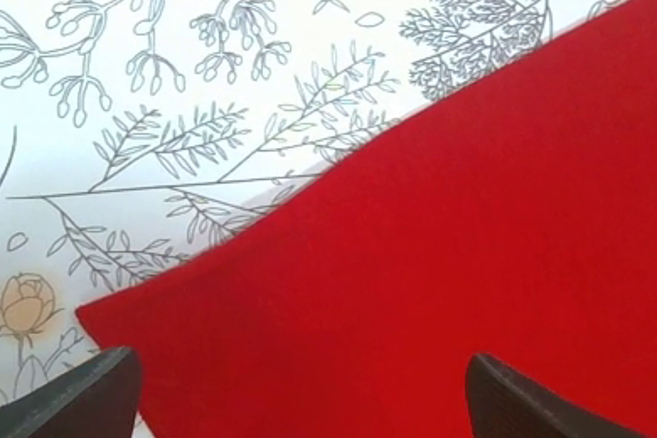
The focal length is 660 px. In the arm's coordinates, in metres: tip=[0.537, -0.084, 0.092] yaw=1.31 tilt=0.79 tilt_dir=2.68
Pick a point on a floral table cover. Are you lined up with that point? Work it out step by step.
Floral table cover: at (56, 81)
Going straight down, the gripper lands at: (257, 317)
Offset right in the image ~ -0.061 m
Offset up in the image ~ 0.075 m
Image right, in the arm's axes = (cos(yaw), sin(yaw)) = (cos(1.31), sin(1.31)) = (0.258, 0.966)
Image up, in the arm's axes = (-sin(yaw), cos(yaw)) = (-0.966, 0.258)
Move = offset right * image right + offset up * image up = -0.061 * (0.258, 0.966) + 0.075 * (-0.966, 0.258) = (-0.088, -0.040) m
Goal = tip + move = (0.537, -0.084) + (-0.088, -0.040) = (0.449, -0.124) m
Length of the move = sqrt((-0.088)**2 + (-0.040)**2) = 0.097 m
Lined up (within 0.02 m)? 0.097 >= 0.02, so no
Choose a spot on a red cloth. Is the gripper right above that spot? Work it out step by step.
Red cloth: at (622, 216)
Going straight down, the gripper lands at: (257, 317)
Offset right in the image ~ 0.133 m
Offset up in the image ~ 0.034 m
Image right, in the arm's axes = (cos(yaw), sin(yaw)) = (cos(1.31), sin(1.31)) = (0.258, 0.966)
Image up, in the arm's axes = (-sin(yaw), cos(yaw)) = (-0.966, 0.258)
Move = offset right * image right + offset up * image up = 0.133 * (0.258, 0.966) + 0.034 * (-0.966, 0.258) = (0.001, 0.137) m
Goal = tip + move = (0.537, -0.084) + (0.001, 0.137) = (0.538, 0.053) m
Length of the move = sqrt(0.001**2 + 0.137**2) = 0.137 m
Lined up (within 0.02 m)? 0.137 >= 0.02, so no
